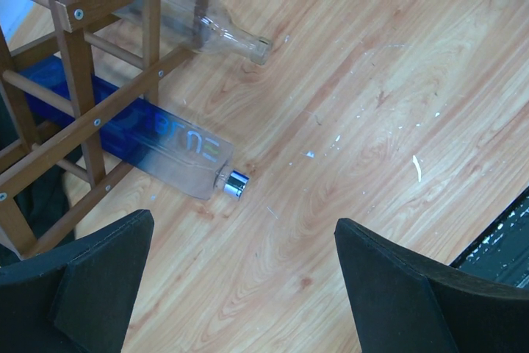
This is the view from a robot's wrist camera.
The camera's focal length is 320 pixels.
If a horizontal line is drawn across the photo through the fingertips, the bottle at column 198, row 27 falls above it.
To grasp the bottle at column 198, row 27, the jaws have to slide left.
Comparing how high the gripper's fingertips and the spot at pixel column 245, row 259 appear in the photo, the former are higher.
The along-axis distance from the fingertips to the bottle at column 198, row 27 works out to 28.4 cm.
